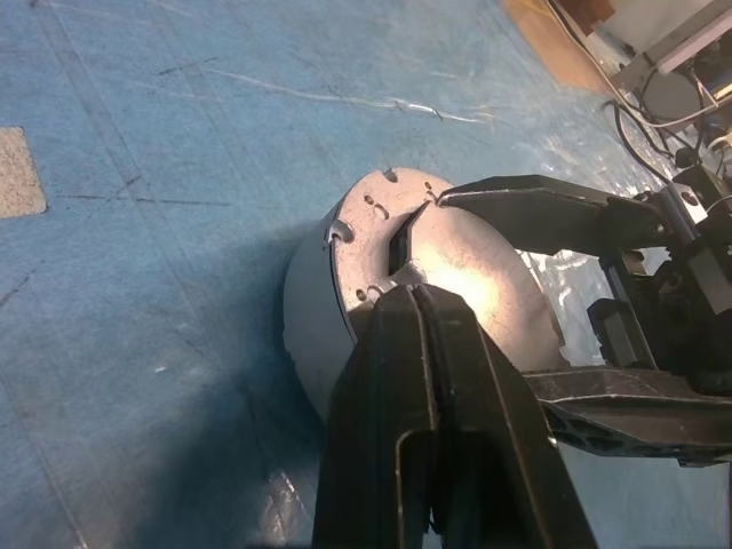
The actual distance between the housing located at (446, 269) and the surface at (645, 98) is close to 98.7 centimeters.
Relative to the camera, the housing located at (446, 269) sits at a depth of 12.0 centimeters.
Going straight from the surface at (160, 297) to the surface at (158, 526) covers 5.0 centimeters.
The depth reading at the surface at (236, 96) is 16.1 centimeters.
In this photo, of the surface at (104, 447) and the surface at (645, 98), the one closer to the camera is the surface at (104, 447).
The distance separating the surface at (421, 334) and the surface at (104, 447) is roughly 6.6 centimeters.
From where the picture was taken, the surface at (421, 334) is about 7.8 centimeters away.
